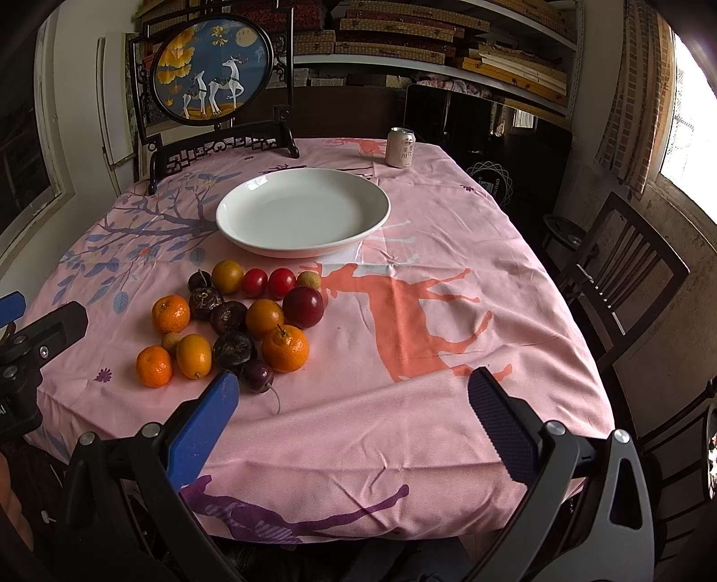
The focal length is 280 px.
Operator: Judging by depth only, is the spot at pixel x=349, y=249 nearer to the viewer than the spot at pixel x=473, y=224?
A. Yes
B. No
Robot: A. Yes
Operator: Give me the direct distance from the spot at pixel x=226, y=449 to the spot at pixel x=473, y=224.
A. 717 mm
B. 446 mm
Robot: B. 446 mm
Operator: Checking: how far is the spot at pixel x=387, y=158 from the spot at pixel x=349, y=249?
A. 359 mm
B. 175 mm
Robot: A. 359 mm
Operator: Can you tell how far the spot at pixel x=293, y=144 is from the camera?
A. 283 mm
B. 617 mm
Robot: B. 617 mm
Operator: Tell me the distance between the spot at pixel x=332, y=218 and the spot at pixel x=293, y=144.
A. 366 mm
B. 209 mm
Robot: A. 366 mm
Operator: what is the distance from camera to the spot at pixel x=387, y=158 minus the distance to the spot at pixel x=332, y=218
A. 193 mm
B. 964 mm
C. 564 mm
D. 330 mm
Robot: A. 193 mm
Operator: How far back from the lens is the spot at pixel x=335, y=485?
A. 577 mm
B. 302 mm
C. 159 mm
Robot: C. 159 mm
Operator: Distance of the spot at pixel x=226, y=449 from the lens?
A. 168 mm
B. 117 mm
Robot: A. 168 mm
